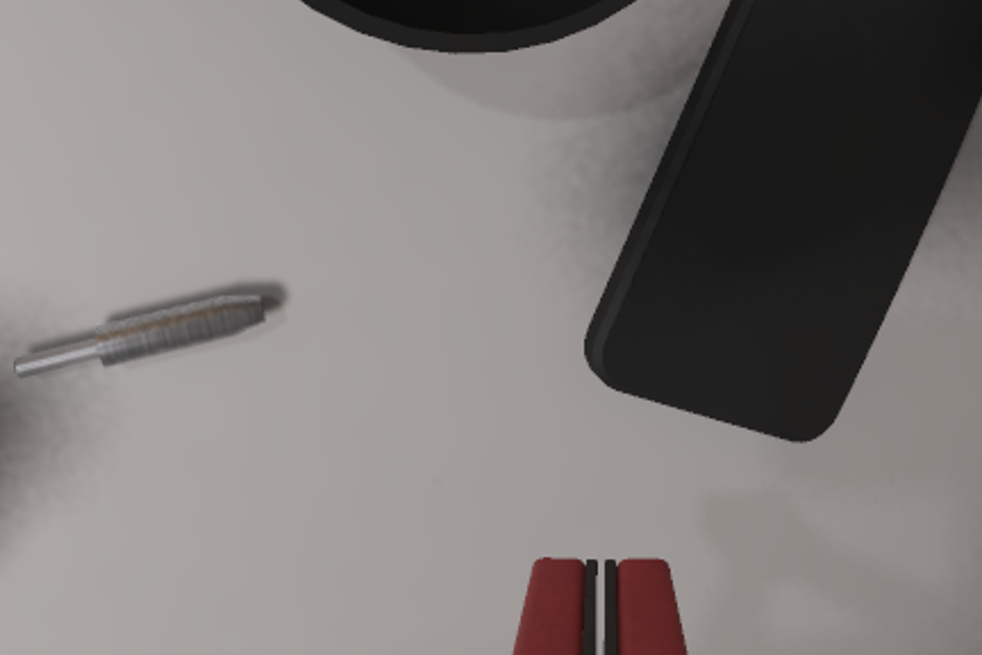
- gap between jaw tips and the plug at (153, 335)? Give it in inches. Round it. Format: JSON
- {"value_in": 4}
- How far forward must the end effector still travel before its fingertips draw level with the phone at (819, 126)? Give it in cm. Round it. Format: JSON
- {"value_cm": 10}
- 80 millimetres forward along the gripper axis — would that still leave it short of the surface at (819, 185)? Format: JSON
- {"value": true}
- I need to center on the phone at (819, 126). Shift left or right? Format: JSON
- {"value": "right"}
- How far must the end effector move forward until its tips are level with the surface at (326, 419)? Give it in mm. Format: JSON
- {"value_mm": 70}
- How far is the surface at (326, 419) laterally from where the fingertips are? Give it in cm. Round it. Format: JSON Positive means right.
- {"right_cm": -6}
